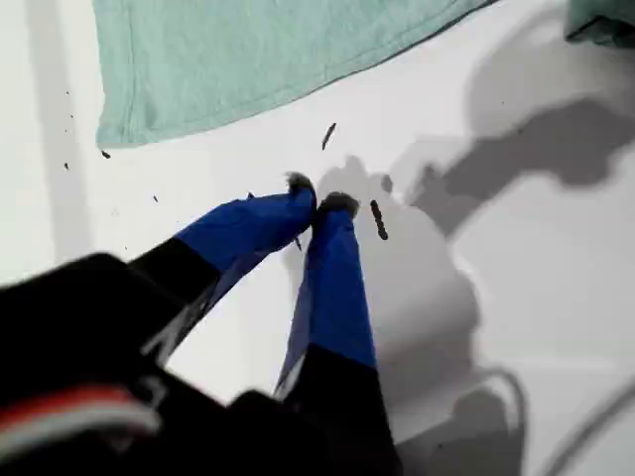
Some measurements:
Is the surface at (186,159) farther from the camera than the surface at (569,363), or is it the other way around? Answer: the surface at (186,159)
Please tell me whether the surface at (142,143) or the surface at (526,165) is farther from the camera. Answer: the surface at (142,143)
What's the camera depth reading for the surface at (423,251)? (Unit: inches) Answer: 6.3 in
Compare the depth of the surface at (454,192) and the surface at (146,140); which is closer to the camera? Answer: the surface at (454,192)
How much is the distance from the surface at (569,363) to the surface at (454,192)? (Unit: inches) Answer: 2.3 in
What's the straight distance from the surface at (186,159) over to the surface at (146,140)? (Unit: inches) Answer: 1.1 in
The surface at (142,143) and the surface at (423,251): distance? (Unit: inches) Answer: 6.0 in
